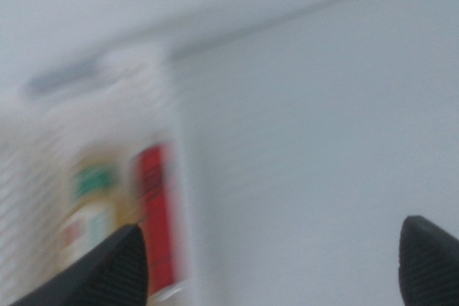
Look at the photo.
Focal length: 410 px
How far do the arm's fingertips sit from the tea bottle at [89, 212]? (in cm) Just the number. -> 36.1
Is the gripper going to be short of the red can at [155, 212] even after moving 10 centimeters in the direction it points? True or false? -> true
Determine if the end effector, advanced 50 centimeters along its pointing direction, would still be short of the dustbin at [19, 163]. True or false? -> false
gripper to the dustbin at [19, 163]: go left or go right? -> left
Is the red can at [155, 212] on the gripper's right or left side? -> left
